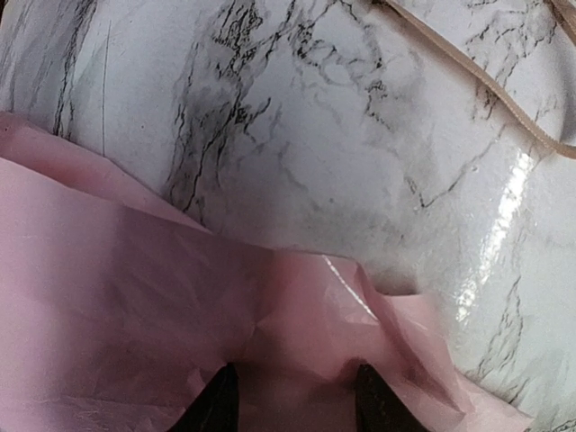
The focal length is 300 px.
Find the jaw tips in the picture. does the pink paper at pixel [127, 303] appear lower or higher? higher
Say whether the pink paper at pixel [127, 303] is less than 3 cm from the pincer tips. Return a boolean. false
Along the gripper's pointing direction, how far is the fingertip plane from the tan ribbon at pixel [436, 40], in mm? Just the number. 32
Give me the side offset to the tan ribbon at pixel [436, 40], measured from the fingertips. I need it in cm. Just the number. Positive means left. -4.5
